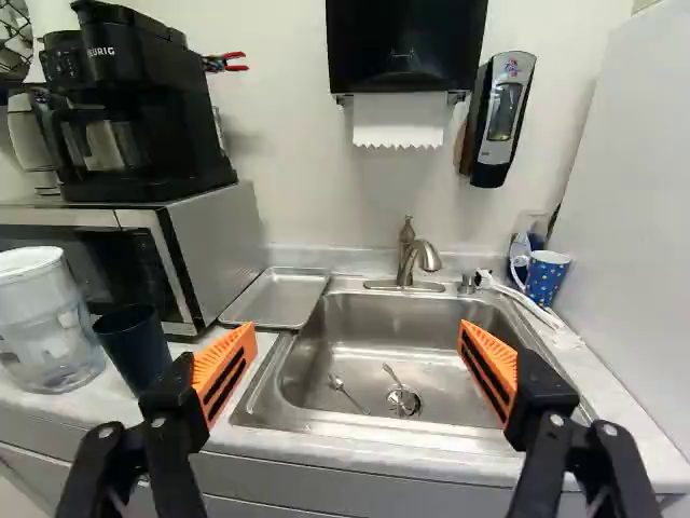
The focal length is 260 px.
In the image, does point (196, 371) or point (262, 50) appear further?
point (262, 50)

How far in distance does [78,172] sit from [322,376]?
0.77 meters

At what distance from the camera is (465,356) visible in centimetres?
17.1

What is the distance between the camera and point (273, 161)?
2.651ft

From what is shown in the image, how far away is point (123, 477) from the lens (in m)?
0.10

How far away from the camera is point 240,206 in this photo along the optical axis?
0.73 meters

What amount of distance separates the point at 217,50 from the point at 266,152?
279 mm

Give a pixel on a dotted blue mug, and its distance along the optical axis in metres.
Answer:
(544, 276), 0.665 metres

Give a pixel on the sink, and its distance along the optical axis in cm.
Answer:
[383, 351], 82.6 cm

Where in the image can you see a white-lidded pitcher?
(49, 324)

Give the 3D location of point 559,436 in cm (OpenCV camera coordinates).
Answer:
(7.9, 6.4, 9.7)

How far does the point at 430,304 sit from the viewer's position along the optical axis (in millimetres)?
782

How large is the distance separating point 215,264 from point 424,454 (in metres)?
0.58

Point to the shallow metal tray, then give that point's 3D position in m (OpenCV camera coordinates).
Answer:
(276, 298), at (-0.241, 0.089, 0.786)

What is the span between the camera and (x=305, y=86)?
708 mm

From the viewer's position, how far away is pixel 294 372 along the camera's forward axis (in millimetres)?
590

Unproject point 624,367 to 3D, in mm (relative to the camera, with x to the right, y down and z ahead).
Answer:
(518, 188, 477)

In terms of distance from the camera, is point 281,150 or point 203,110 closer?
point 203,110

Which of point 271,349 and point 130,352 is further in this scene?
point 271,349

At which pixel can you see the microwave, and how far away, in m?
(210, 254), 0.606 m

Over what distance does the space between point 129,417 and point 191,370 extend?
49.5 cm

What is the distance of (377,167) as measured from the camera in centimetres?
78.3

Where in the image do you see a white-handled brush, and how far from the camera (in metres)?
(518, 297), 0.724 metres
